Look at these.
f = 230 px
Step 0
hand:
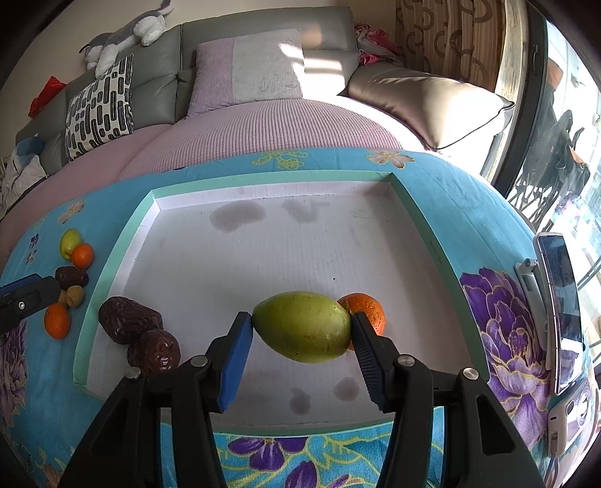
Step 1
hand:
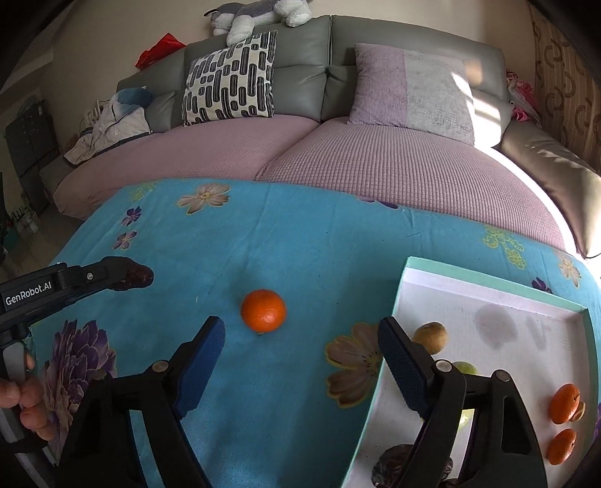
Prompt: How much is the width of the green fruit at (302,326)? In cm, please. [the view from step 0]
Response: Probably around 4.9 cm.

